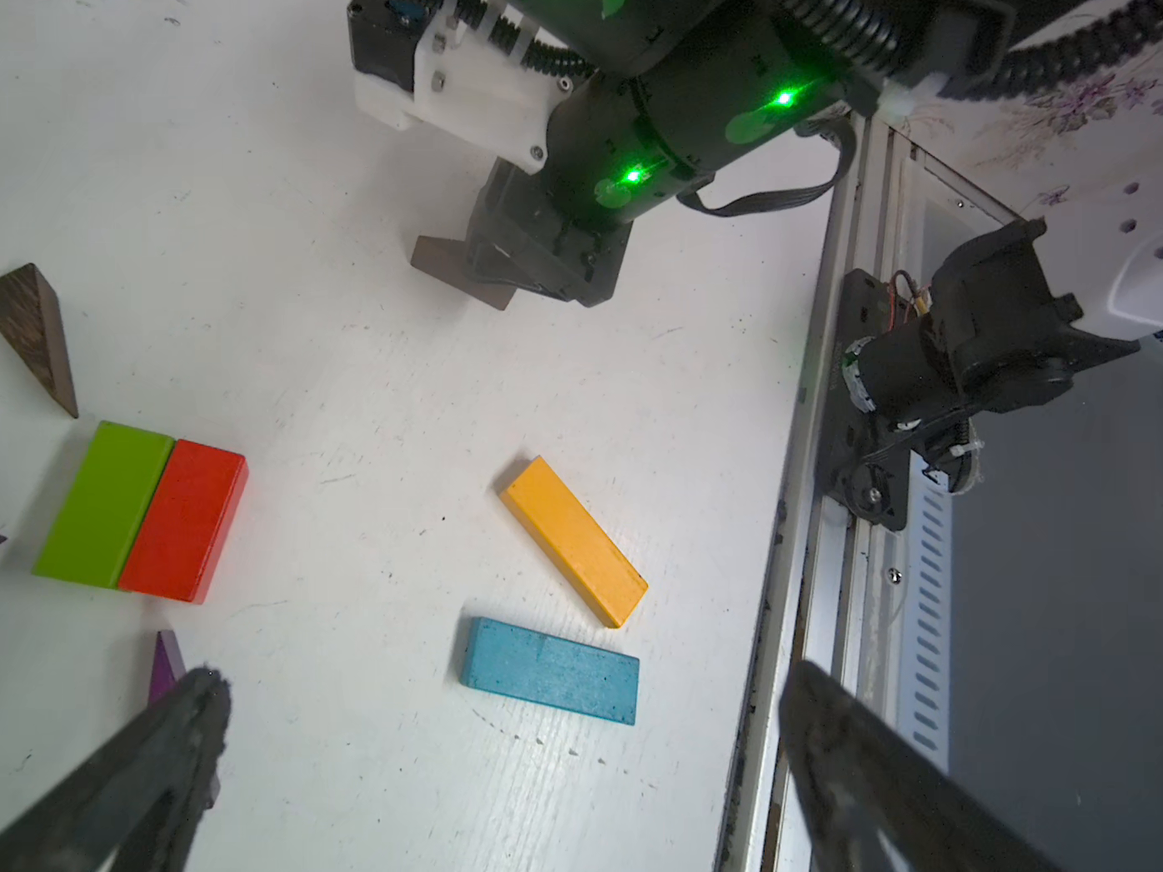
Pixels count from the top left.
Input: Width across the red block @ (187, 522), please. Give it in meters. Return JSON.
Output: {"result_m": 0.033}
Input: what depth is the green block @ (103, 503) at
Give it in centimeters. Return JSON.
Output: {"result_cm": 22.9}
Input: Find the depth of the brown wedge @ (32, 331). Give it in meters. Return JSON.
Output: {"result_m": 0.248}
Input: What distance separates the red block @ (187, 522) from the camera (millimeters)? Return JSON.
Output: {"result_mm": 236}
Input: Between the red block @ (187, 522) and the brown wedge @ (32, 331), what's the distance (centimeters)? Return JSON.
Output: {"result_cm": 10.8}
